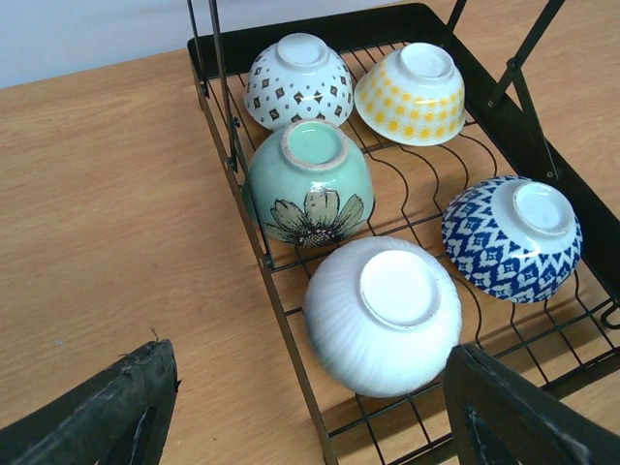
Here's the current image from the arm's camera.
In a horizontally flipped, selfie-style version of this photo, is the dish rack at x=560, y=341 on the right or left?

left

Moving the dish rack at x=560, y=341 away from the photo's centre by pushing: which side is the pusher on, right or left?

left

